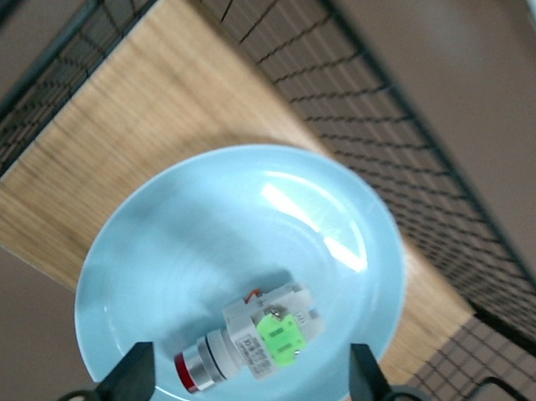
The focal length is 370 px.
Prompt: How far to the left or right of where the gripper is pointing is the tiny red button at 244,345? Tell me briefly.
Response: Close to 6 mm to the left.

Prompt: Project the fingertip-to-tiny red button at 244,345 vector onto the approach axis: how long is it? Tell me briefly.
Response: Roughly 31 mm ahead of the tips.

